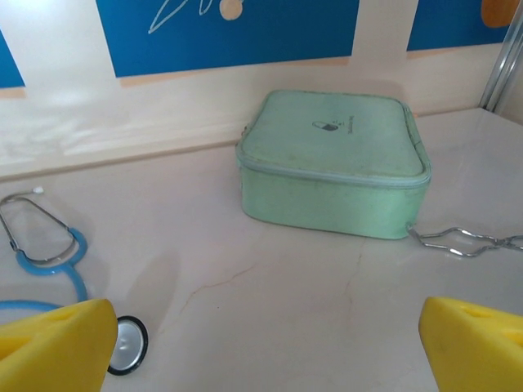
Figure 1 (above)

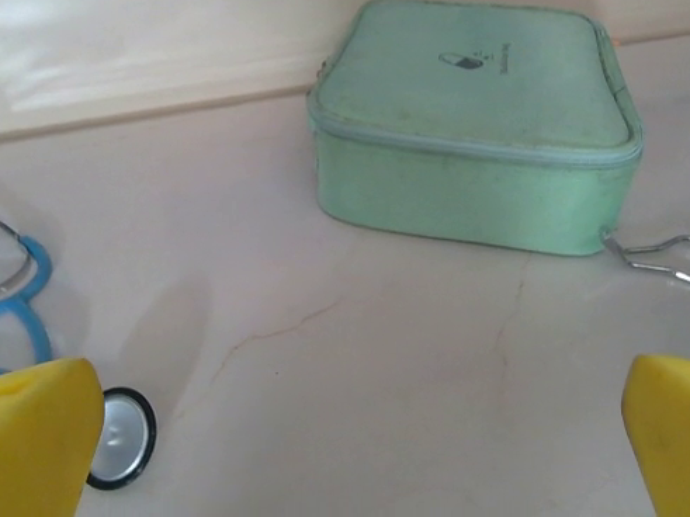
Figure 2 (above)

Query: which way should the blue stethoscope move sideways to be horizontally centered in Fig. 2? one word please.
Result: Right.
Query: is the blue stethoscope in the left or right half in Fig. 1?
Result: Left.
